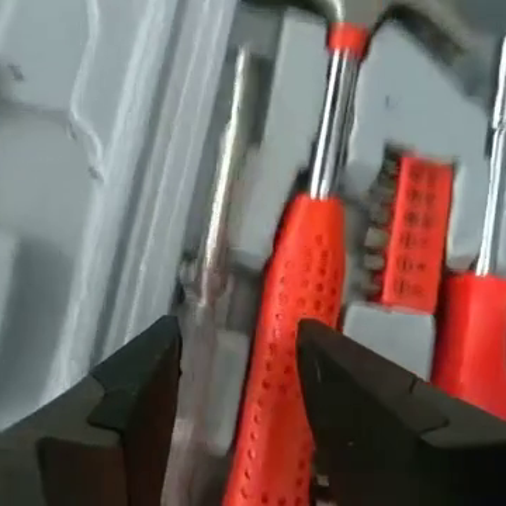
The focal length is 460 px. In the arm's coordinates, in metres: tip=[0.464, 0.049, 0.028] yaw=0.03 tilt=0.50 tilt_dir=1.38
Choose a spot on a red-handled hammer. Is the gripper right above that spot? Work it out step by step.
Red-handled hammer: pixel (307, 295)
Where the gripper would land: (227, 334)
Offset right in the picture ≈ 0.021 m
Offset up in the picture ≈ 0.010 m
Picture right, in the arm's axes = (cos(yaw), sin(yaw)) = (cos(0.03), sin(0.03)) = (1.000, 0.030)
Picture up, in the arm's axes = (-sin(yaw), cos(yaw)) = (-0.030, 1.000)
Move = offset right × picture right + offset up × picture up = 0.021 × (1.000, 0.030) + 0.010 × (-0.030, 1.000) = (0.021, 0.011) m
New position = tip + move = (0.464, 0.049) + (0.021, 0.011) = (0.485, 0.060) m
Length of the move = √(0.021² + 0.011²) = 0.024 m
Lined up (within 0.02 m)? 0.024 ≥ 0.02, so no
